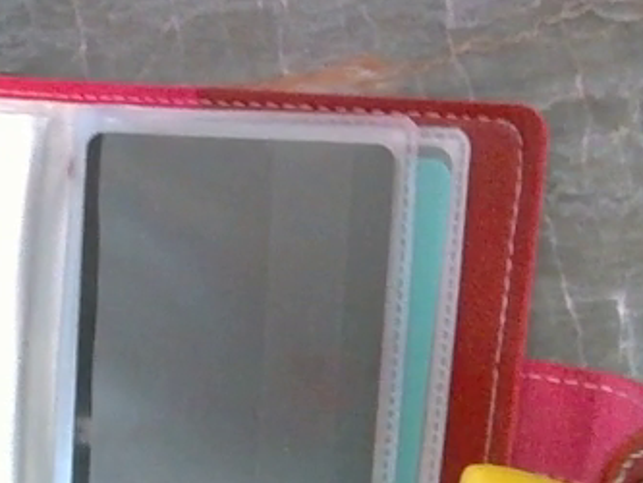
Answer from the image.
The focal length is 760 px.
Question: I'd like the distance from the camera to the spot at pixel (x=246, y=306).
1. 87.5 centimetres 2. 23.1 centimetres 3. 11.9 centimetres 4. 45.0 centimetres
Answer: 3

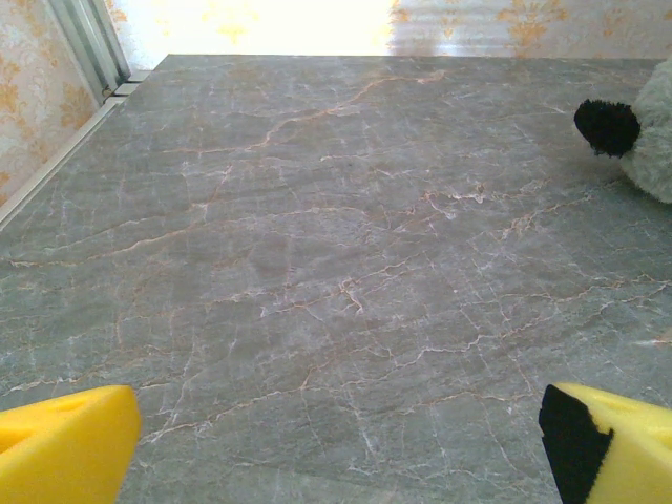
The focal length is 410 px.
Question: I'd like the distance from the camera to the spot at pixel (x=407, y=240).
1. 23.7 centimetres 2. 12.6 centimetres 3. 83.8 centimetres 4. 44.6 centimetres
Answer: 1

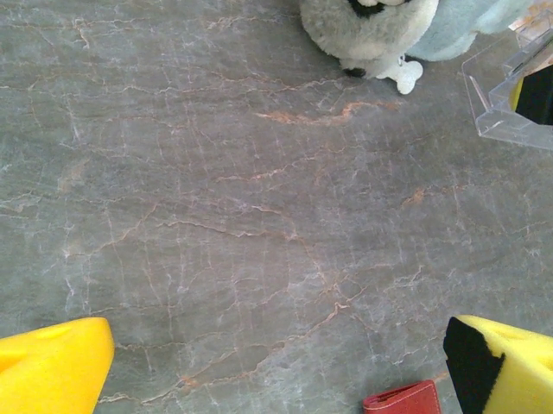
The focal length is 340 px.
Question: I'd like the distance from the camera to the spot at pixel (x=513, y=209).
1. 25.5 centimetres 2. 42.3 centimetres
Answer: 2

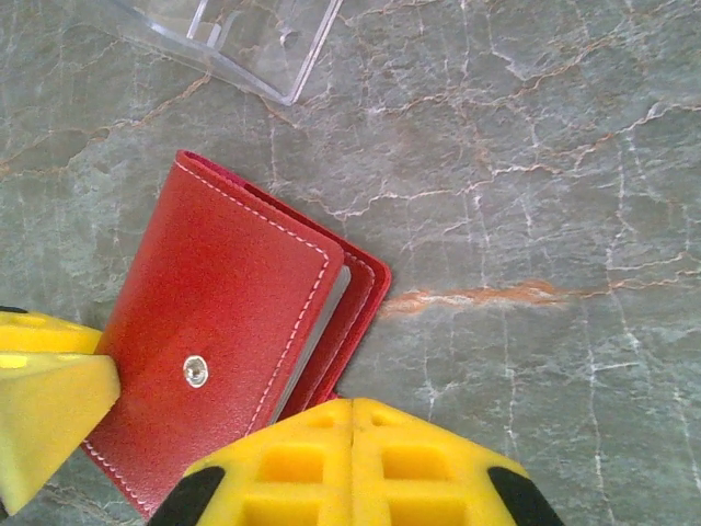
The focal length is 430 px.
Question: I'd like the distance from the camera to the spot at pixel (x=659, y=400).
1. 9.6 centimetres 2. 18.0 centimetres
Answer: 1

